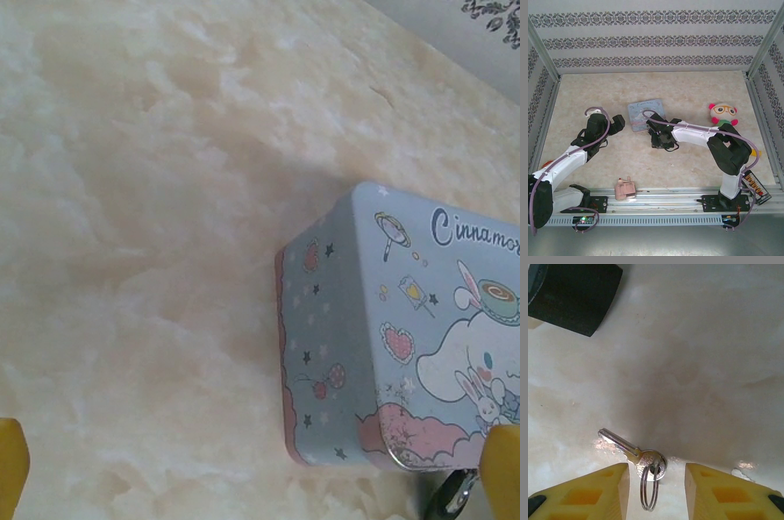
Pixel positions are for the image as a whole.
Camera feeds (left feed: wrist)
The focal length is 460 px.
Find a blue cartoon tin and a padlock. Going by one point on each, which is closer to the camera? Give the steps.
Blue cartoon tin: at (445, 334), depth: about 20.7 cm
Padlock: at (445, 507), depth: about 22.9 cm
Depths: 20.7 < 22.9
Answer: blue cartoon tin
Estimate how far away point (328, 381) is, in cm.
20.8
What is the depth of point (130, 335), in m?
0.22
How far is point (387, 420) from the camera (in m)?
0.17
